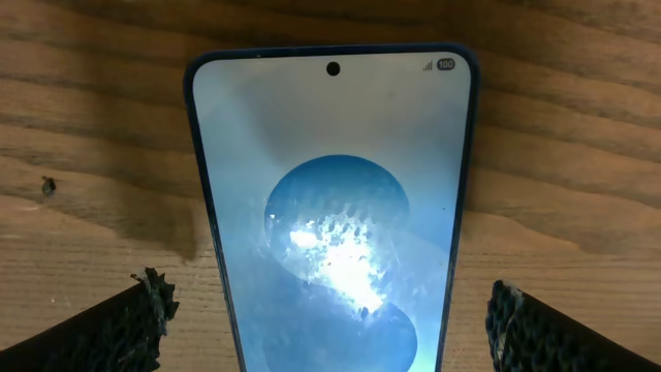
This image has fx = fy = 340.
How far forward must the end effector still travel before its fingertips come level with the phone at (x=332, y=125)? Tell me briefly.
Roughly 1.8 centimetres ahead of the tips.
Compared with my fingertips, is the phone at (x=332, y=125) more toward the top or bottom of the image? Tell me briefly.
The phone at (x=332, y=125) is nearer the top of the image than the fingertips.
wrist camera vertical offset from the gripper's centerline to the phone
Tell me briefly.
4.7 centimetres up in the wrist view.
